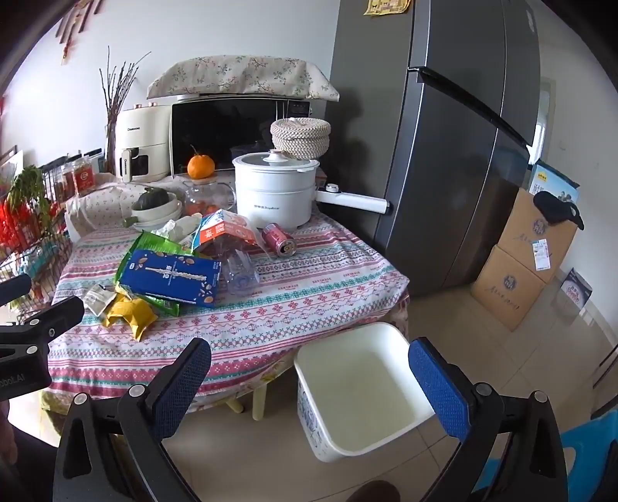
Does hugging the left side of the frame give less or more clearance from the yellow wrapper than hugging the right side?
less

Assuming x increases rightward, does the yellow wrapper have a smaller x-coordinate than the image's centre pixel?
yes

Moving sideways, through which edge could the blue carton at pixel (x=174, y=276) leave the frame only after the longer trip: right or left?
right

